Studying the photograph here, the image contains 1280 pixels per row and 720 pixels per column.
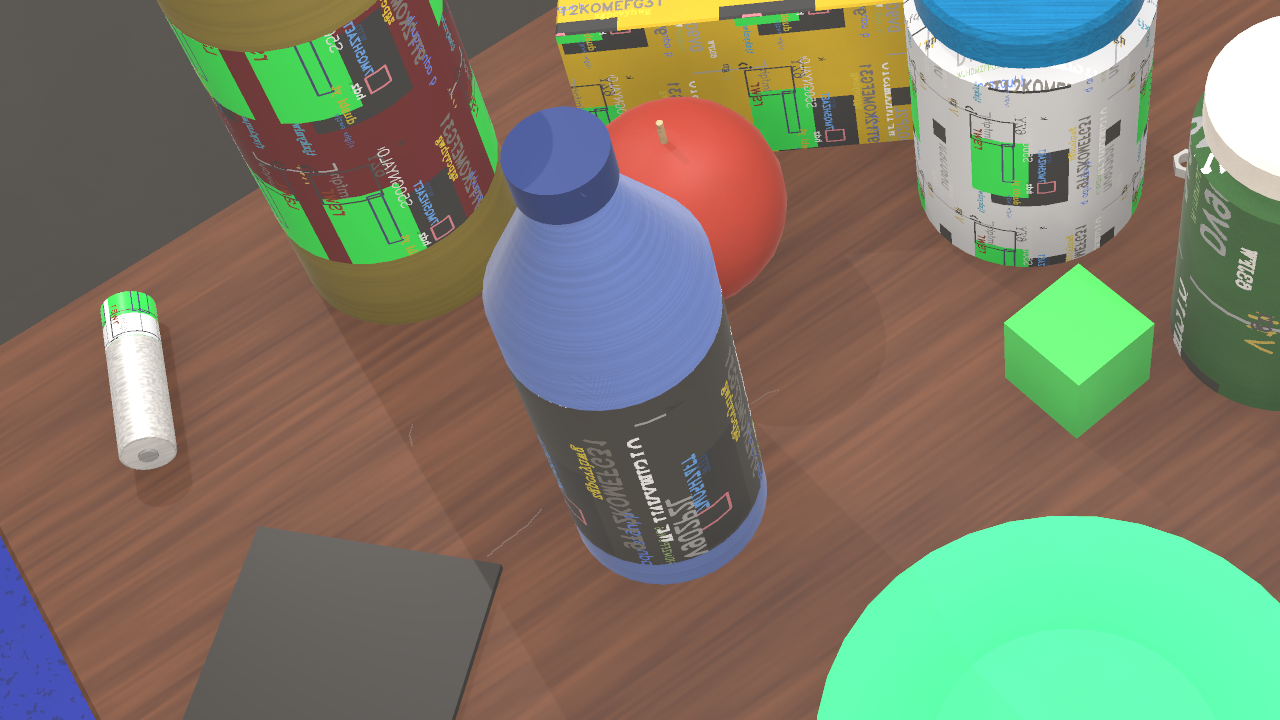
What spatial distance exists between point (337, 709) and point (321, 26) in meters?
0.226

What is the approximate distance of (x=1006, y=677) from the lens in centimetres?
59.8

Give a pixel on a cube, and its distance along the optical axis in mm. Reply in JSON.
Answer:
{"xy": [1078, 350], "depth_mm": 623}

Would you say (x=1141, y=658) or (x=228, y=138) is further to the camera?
(x=228, y=138)

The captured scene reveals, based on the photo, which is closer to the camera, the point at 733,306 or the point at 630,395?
the point at 630,395

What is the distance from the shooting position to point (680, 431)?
0.566m

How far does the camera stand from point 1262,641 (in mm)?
581

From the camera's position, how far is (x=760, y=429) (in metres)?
0.668

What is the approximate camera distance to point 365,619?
65.0 centimetres

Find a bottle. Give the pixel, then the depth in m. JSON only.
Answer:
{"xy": [623, 355], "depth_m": 0.528}

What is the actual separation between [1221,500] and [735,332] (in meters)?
0.181

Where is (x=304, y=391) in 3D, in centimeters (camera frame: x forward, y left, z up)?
(71.1, 12.6, -1.2)

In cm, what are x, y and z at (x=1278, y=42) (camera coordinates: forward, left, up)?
(56.0, -18.9, 9.4)

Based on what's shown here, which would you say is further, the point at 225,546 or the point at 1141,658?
the point at 225,546

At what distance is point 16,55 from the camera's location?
103.0 cm

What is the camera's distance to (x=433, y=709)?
62.8 centimetres

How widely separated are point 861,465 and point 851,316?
0.062 metres

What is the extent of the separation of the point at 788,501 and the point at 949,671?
85 millimetres

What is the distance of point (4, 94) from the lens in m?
1.043
